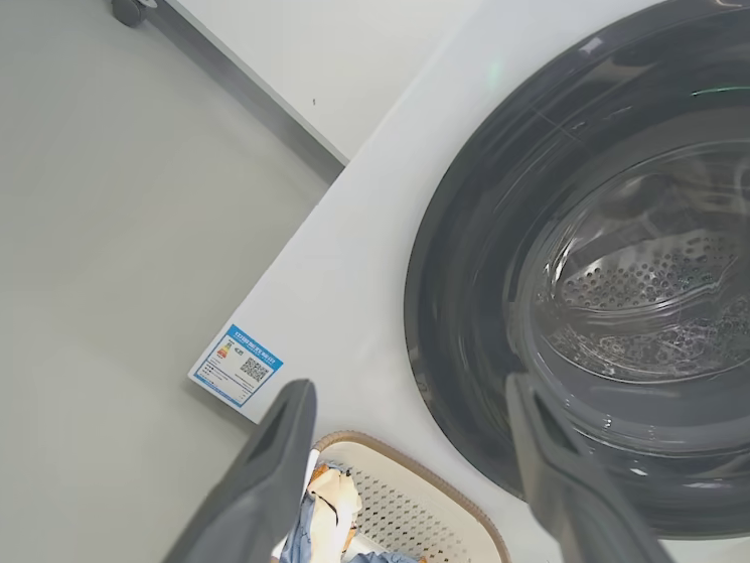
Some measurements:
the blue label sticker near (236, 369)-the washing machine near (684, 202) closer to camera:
The washing machine
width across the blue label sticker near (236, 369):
64 millimeters
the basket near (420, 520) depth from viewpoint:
593 millimeters
